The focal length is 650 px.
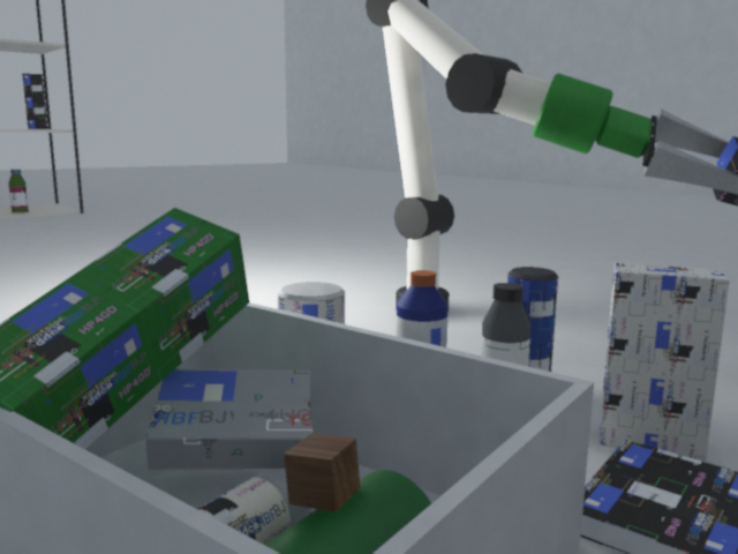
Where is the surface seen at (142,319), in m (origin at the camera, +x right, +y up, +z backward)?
(-0.153, -0.028, -0.442)

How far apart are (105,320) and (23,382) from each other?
2.44 inches

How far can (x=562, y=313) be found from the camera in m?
1.026

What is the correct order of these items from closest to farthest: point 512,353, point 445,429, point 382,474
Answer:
point 382,474 < point 445,429 < point 512,353

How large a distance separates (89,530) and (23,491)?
6.6 centimetres

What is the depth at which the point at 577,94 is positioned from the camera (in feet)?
2.296

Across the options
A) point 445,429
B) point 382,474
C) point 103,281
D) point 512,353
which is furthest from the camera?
point 512,353

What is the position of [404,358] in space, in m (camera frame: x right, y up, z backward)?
(0.027, -0.063, -0.503)

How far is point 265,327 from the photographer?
59.3 centimetres

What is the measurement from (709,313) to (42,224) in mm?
1870

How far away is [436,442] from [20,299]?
34.09 inches

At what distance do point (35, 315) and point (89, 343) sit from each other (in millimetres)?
50

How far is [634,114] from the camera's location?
73.1cm

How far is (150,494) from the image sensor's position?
291mm

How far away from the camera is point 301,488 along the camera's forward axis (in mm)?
373

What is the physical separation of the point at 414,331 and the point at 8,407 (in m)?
0.434

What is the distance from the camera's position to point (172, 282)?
0.459 metres

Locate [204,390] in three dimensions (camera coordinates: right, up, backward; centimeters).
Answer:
(-12.3, -8.5, -48.8)

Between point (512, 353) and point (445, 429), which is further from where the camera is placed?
point (512, 353)

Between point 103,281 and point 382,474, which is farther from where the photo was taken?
point 103,281

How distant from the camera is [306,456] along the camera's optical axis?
36.8 cm

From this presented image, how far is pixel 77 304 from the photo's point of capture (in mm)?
442
